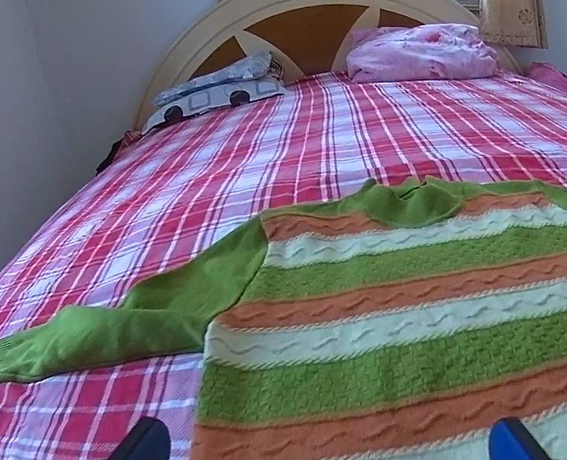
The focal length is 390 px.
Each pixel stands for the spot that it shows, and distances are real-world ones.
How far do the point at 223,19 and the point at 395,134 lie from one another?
53.07 inches

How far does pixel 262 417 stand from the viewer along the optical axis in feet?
0.738

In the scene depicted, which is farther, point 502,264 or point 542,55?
point 542,55

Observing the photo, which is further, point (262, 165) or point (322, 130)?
point (322, 130)

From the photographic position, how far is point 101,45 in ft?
5.718

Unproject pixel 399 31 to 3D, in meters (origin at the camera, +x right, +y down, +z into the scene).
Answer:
(0.454, -0.872, 1.428)

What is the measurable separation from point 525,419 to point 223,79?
1.551 m

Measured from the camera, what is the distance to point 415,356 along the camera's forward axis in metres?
0.232

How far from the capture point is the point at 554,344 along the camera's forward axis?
20.1 cm

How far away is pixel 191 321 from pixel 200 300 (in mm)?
55

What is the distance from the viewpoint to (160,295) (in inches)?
15.01

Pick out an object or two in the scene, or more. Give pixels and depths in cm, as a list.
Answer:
- grey patterned pillow [219,92]: 148.0 cm
- knitted sweater [451,364]: 21.9 cm
- headboard [338,17]: 156.7 cm
- pink pillow [418,51]: 125.7 cm

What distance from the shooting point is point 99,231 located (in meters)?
0.628

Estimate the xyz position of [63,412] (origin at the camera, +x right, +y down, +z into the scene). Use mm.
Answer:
(-205, 150, 276)

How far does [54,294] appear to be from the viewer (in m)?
0.485

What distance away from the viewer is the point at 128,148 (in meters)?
1.732

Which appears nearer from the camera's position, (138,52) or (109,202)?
(109,202)

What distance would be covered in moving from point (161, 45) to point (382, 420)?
78.94 inches
